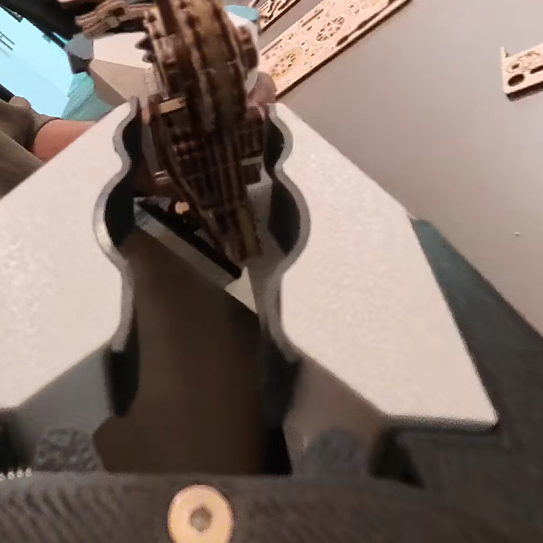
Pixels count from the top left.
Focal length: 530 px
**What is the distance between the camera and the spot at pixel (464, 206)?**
approx. 0.220 meters

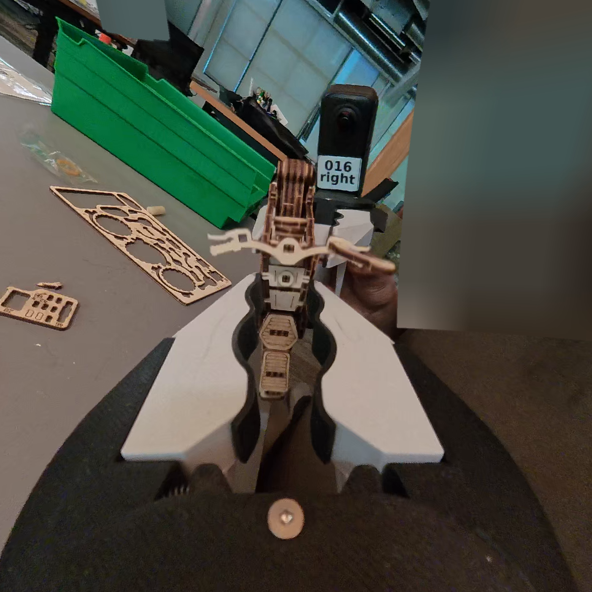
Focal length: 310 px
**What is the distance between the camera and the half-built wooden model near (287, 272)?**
approx. 0.134 meters

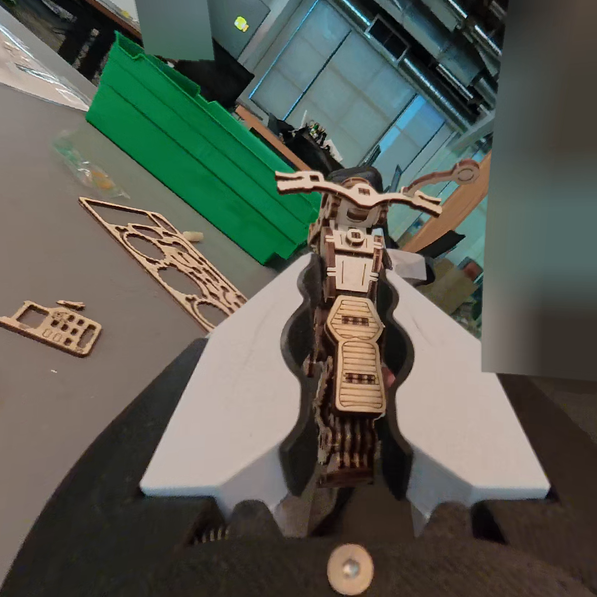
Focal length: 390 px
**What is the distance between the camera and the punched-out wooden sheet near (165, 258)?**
approx. 0.347 meters

